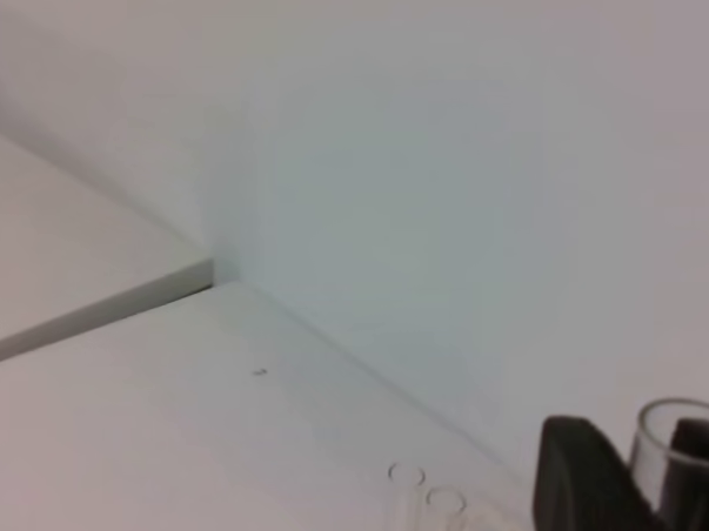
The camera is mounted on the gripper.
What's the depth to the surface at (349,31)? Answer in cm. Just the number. 51
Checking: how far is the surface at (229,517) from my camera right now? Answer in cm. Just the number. 47
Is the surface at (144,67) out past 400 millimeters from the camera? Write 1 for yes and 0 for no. 1
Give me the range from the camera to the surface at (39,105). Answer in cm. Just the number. 92
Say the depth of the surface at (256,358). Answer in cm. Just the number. 62
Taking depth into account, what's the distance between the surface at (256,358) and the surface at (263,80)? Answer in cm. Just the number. 24
